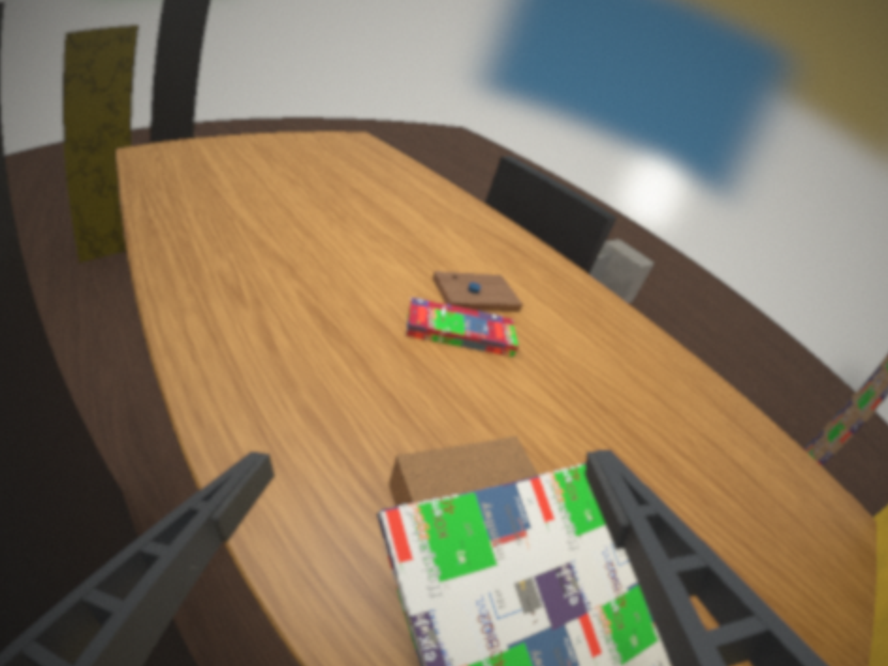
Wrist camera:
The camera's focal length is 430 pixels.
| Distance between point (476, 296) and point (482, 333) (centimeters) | 6 |
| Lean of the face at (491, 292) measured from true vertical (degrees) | 89 |
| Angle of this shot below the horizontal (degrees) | 37 |
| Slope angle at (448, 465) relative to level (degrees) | 0 |
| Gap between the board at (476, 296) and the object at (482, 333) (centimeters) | 1 |
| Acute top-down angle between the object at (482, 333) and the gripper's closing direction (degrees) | 3 |
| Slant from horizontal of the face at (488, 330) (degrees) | 1 |
